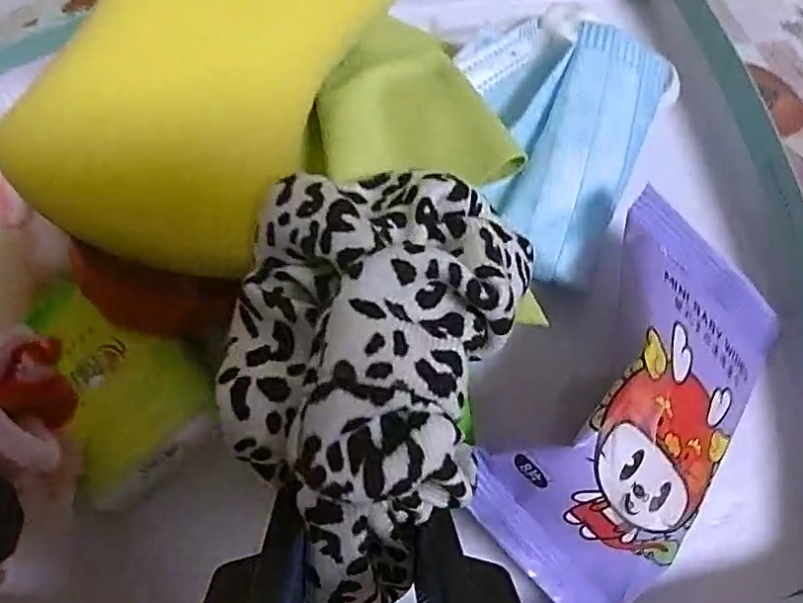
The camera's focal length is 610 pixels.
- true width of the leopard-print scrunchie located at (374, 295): 0.045 meters
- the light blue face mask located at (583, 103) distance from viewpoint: 0.152 meters
